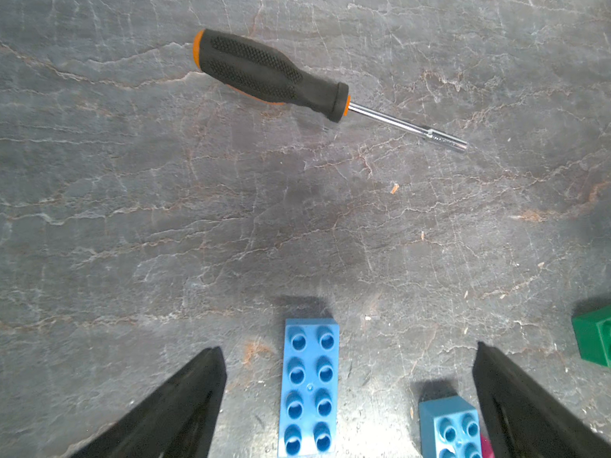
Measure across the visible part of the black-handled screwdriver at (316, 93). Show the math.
Actual size ≈ 17.6 cm
Endpoints: (193, 44), (442, 144)
Size in the image = √((442 − 193)² + (144 − 44)²) = 268 px
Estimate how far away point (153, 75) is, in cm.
16.7
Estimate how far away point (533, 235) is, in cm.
21.9
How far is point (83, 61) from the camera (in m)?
0.159
